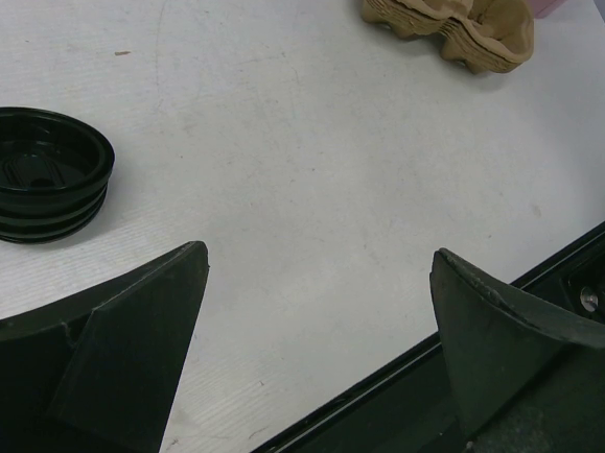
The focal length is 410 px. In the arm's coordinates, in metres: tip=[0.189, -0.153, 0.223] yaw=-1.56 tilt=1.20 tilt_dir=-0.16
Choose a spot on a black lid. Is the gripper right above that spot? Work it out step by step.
Black lid: at (55, 160)
Where the gripper would land: (225, 291)
Gap right in the image ≈ -0.130 m
Gap up in the image ≈ 0.082 m
Image right, in the arm's axes = (cos(yaw), sin(yaw)) = (cos(-1.56), sin(-1.56)) = (0.011, -1.000)
Image up, in the arm's axes = (-sin(yaw), cos(yaw)) = (1.000, 0.011)
Move = gap right × image right + gap up × image up = -0.130 × (0.011, -1.000) + 0.082 × (1.000, 0.011) = (0.081, 0.131) m
Goal = tip + move = (0.189, -0.153) + (0.081, 0.131) = (0.270, -0.022) m
Length of the move = √(0.081² + 0.131²) = 0.154 m
Lined up (within 0.02 m)? 0.154 ≥ 0.02, so no
